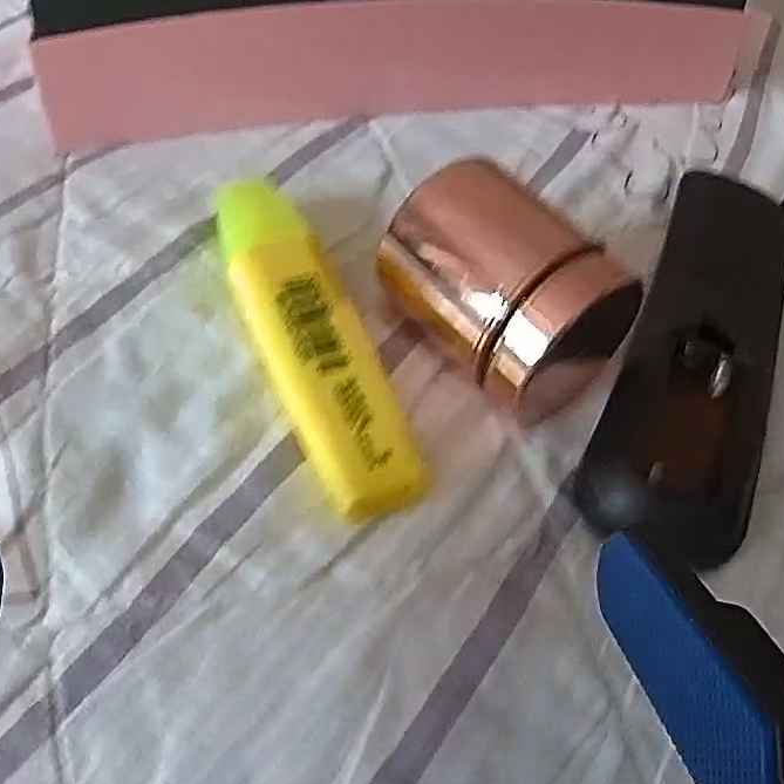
The long black case at (694, 370) would fall on which page of a book spread, left or right, if the image is printed mirrored?
1. left
2. right
Answer:
1. left
If the long black case at (694, 370) were pushed directly away from the centre of the photo, which way would it move in the image, left or right?
1. left
2. right
Answer:
2. right
